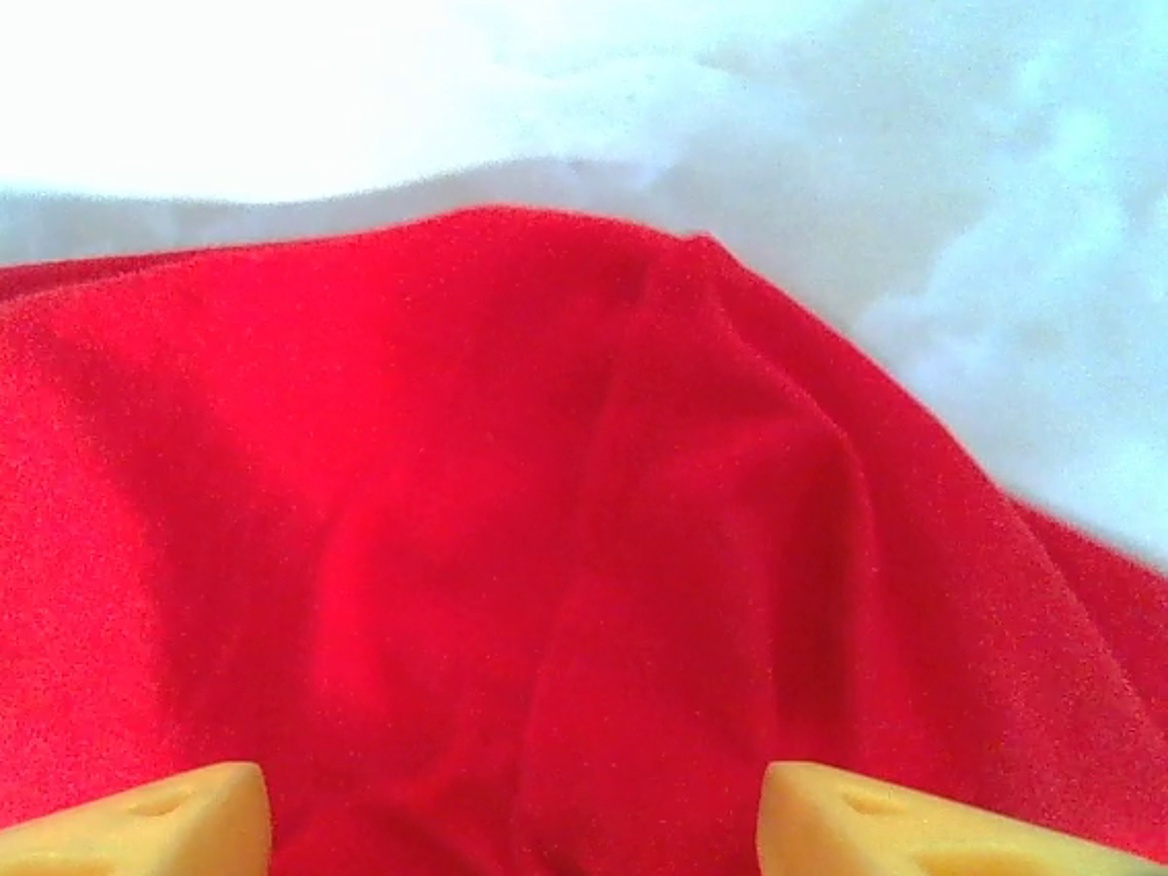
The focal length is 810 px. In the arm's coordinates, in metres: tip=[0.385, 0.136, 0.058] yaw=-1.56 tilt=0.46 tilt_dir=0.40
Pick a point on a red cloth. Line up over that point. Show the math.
Red cloth: pixel (469, 570)
Going straight down, the gripper lands at: (556, 712)
Error right in the image ≈ -0.015 m
Error up in the image ≈ 0.022 m
Image right, in the arm's axes = (cos(yaw), sin(yaw)) = (cos(-1.56), sin(-1.56)) = (0.011, -1.000)
Image up, in the arm's axes = (-sin(yaw), cos(yaw)) = (1.000, 0.011)
Move = error right × image right + error up × image up = -0.015 × (0.011, -1.000) + 0.022 × (1.000, 0.011) = (0.022, 0.015) m
Goal = tip + move = (0.385, 0.136) + (0.022, 0.015) = (0.407, 0.151) m
Length of the move = √(0.022² + 0.015²) = 0.027 m
Lined up before moving (within 0.02 m)? 0.027 ≥ 0.02, so no
